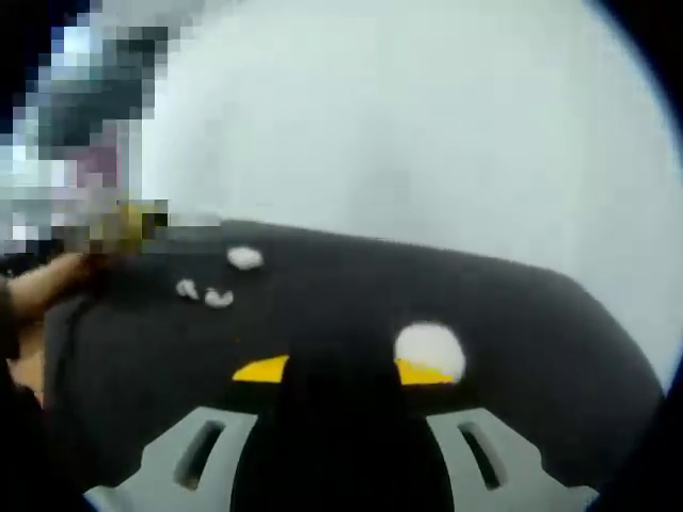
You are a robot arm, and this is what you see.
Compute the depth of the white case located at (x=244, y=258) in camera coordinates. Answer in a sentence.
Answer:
The white case located at (x=244, y=258) lies at roughly 327 mm from the camera.
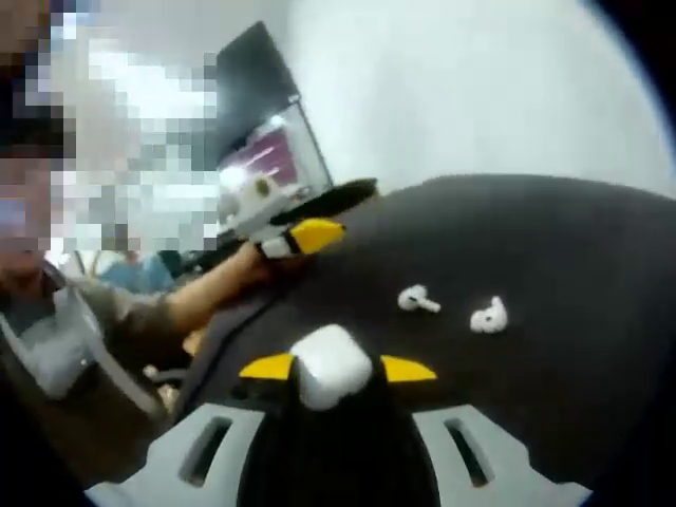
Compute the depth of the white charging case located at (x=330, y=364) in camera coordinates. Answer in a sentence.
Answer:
The white charging case located at (x=330, y=364) lies at roughly 100 mm from the camera.
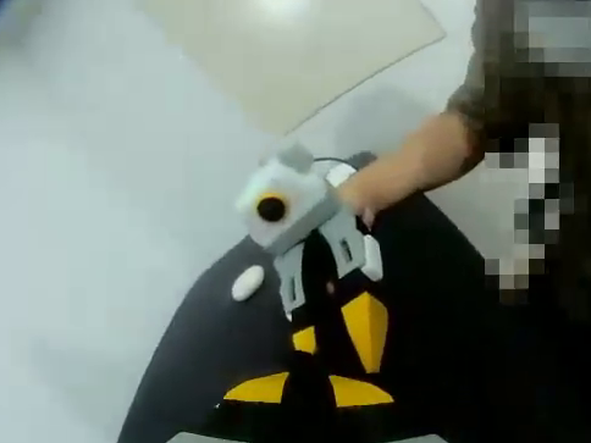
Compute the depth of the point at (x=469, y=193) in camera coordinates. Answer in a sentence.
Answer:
The point at (x=469, y=193) lies at roughly 641 mm from the camera.
